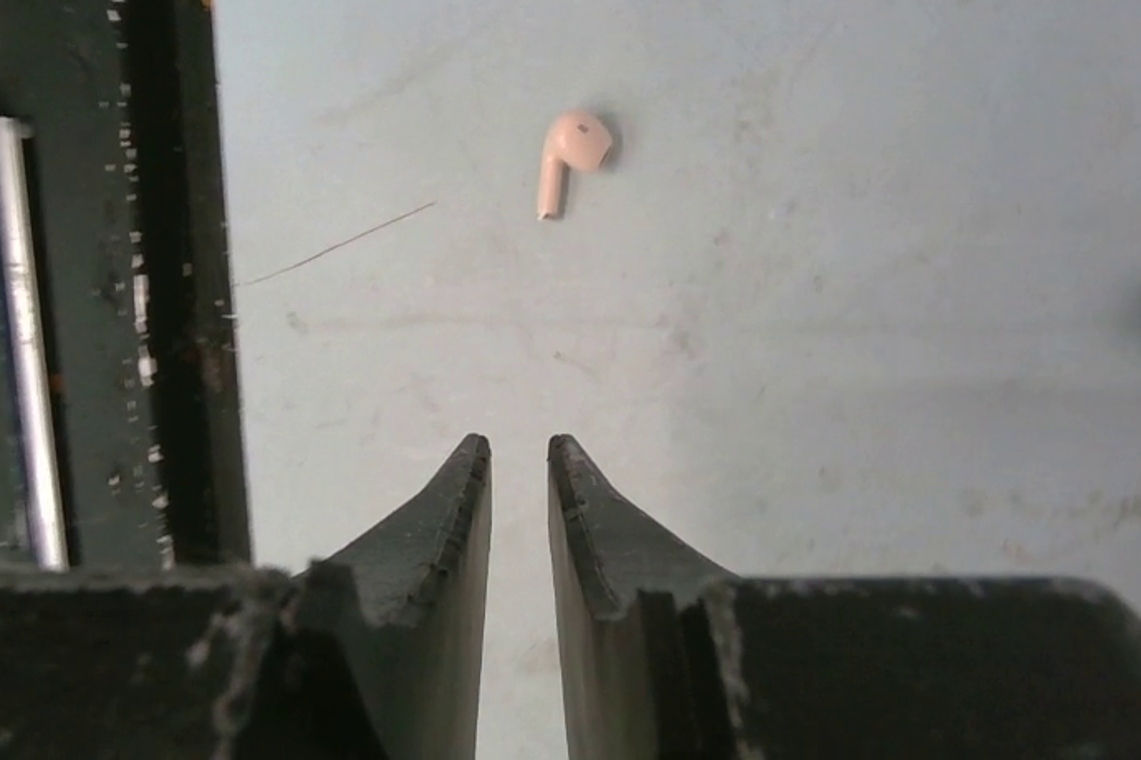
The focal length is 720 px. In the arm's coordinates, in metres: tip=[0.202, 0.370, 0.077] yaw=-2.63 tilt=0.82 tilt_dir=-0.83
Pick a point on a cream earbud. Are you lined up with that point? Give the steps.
Cream earbud: at (578, 138)
Going straight down, the gripper lands at: (572, 401)
Gap right in the image ≈ 0.004 m
Gap up in the image ≈ 0.076 m
Image right, in the arm's axes = (cos(yaw), sin(yaw)) = (cos(-2.63), sin(-2.63)) = (-0.872, -0.490)
Image up, in the arm's axes = (-sin(yaw), cos(yaw)) = (0.490, -0.872)
Move = gap right × image right + gap up × image up = 0.004 × (-0.872, -0.490) + 0.076 × (0.490, -0.872) = (0.034, -0.068) m
Target = tip + move = (0.202, 0.370) + (0.034, -0.068) = (0.236, 0.302) m
Length of the move = √(0.034² + (-0.068)²) = 0.076 m
Lined up (within 0.02 m)? 0.076 ≥ 0.02, so no
